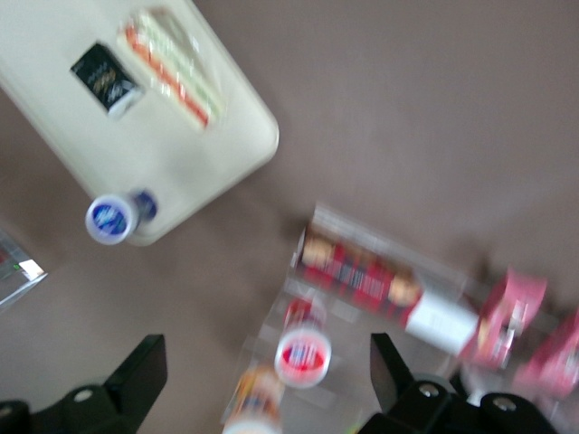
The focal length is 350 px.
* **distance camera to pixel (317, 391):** 55.6 centimeters.
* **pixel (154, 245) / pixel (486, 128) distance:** 48.7 centimeters.
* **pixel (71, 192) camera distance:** 49.4 centimeters.
